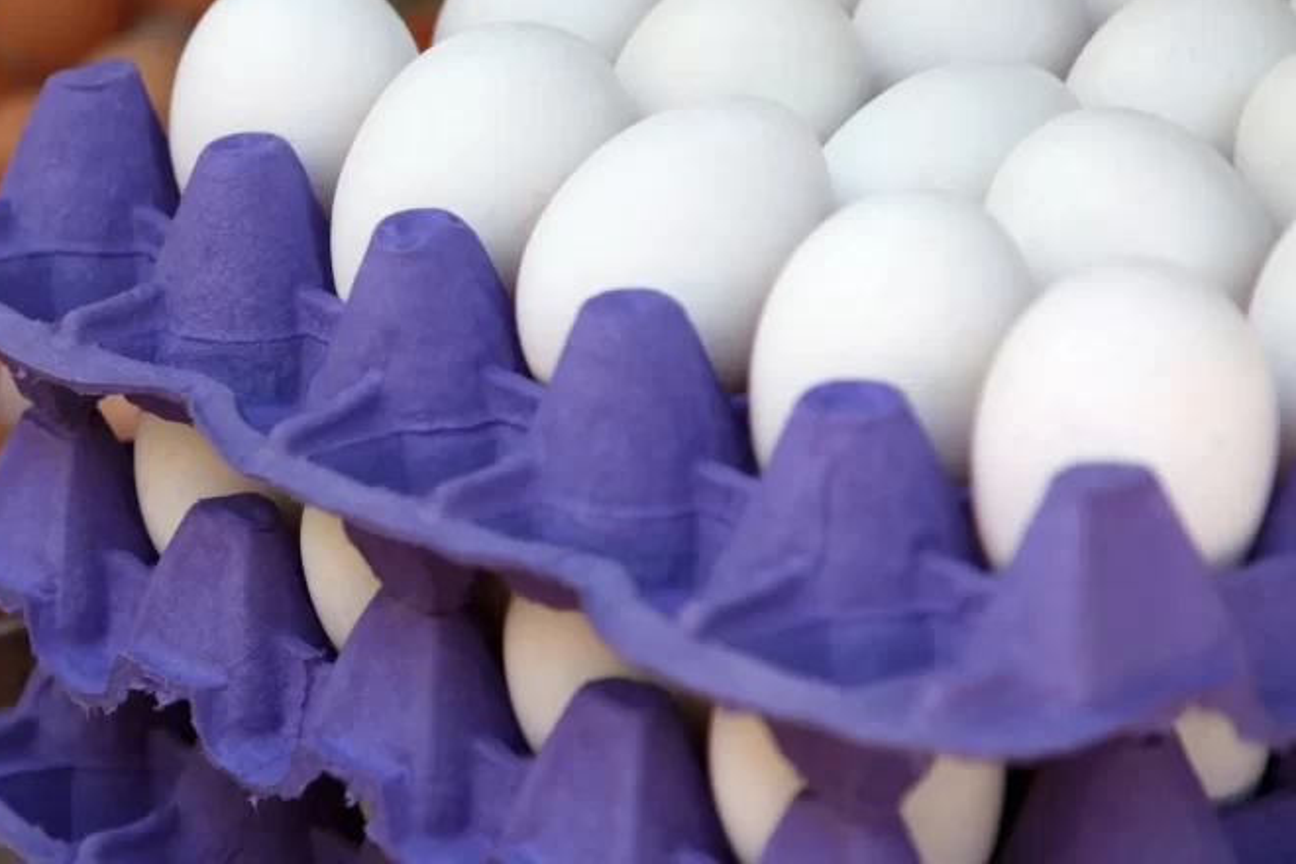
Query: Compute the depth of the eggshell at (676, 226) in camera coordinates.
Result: about 18.4 in
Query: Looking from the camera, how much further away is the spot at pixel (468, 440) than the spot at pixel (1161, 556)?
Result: about 2.5 in
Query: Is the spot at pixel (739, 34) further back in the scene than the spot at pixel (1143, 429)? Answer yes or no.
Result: yes
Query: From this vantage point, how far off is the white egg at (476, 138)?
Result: about 19.5 in
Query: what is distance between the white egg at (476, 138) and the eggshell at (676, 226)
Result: about 1.6 in
